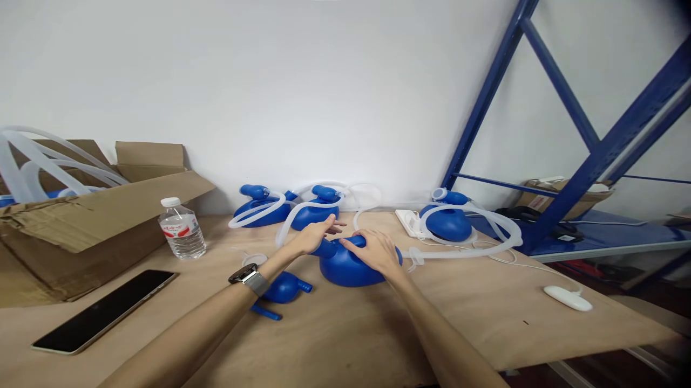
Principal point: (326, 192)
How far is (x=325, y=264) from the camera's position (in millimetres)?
391

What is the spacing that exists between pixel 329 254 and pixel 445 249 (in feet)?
1.331

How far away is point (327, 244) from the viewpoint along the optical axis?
38.6 centimetres

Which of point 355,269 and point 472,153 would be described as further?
point 472,153

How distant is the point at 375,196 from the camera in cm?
78.4

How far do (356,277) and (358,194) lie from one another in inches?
18.89

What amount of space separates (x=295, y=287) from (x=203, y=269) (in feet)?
0.862

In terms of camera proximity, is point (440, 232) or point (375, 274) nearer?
point (375, 274)

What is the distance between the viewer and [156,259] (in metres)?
0.459

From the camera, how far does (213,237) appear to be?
56.3cm

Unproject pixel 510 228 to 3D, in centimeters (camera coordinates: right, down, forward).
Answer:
(48.2, 12.5, 43.7)

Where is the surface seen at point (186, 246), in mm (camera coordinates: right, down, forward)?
(-357, 181, 425)

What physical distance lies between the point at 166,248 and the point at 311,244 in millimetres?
503

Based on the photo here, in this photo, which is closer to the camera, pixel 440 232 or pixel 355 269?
pixel 355 269

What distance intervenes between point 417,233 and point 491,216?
0.697 feet

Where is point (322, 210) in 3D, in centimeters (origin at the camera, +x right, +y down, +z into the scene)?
(-1.5, 8.9, 62.1)

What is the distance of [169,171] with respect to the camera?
0.590 m

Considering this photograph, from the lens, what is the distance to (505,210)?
849 millimetres

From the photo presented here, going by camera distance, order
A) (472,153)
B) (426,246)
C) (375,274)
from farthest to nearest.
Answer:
1. (472,153)
2. (426,246)
3. (375,274)

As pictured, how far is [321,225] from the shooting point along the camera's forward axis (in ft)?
1.106

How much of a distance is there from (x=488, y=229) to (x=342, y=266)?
67.7 cm

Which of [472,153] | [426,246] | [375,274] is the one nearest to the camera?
[375,274]

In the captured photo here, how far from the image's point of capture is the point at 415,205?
2.790 feet
